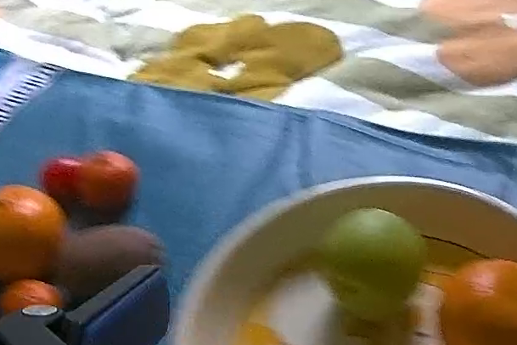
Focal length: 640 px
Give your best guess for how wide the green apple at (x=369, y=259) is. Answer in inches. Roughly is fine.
about 2 inches
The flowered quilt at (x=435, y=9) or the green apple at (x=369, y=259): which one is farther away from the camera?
the flowered quilt
